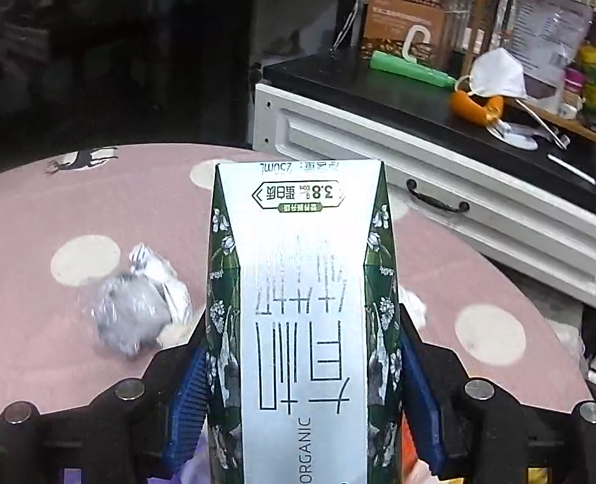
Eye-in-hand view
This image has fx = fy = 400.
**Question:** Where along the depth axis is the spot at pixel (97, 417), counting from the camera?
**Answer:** That's 2.6 inches.

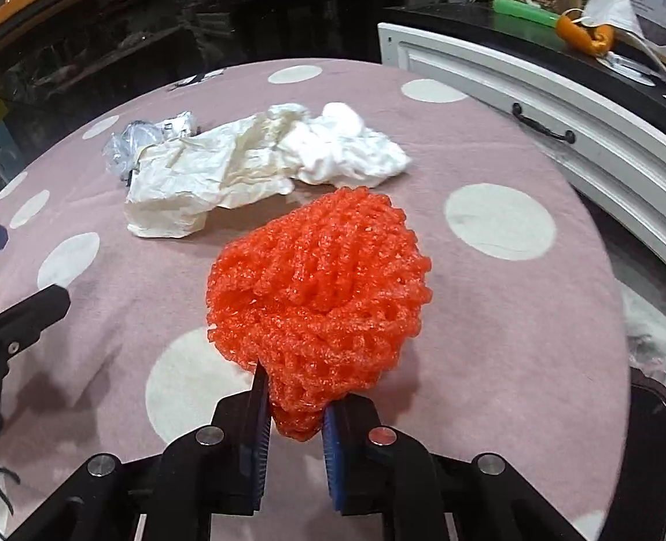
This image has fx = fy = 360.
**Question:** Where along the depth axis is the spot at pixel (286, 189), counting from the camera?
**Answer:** That's 7.9 inches.

